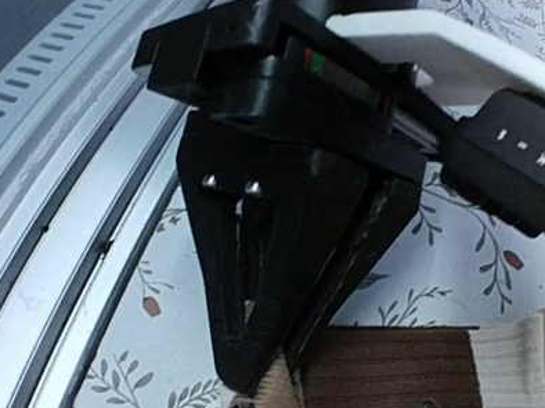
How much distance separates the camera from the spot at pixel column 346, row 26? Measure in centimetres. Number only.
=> 11.0
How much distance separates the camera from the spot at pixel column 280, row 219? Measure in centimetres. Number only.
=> 12.0
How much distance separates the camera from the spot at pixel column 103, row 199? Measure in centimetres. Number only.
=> 19.4
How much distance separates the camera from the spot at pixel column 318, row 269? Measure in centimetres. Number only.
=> 12.5
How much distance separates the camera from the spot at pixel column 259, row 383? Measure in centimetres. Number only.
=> 13.6
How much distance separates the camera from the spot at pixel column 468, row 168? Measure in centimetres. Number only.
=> 8.9
